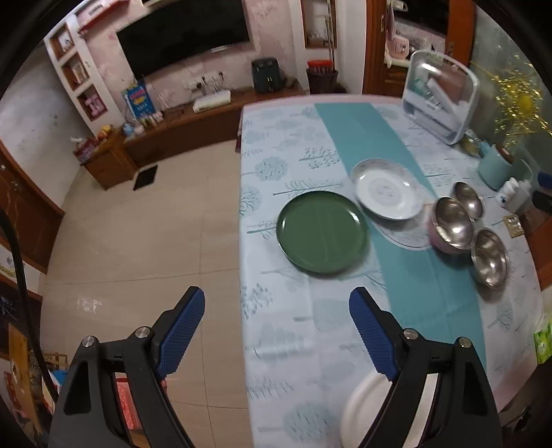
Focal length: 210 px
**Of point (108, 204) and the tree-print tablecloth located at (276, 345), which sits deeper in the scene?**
point (108, 204)

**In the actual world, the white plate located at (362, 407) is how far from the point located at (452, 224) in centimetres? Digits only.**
39.5

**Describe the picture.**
A gripper's two black fingers reach over a table with a patterned cloth, plates and metal bowls, beside a tiled floor and a wooden cabinet under a dark screen.

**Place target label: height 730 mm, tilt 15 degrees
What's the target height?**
730 mm

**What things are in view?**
Table, plates, metal bowls, patterned tablecloth, clear container, wooden cabinet, dark screen, tiled floor

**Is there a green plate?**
Yes, a dark green plate is on the table.

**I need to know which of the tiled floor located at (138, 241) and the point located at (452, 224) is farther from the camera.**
tiled floor

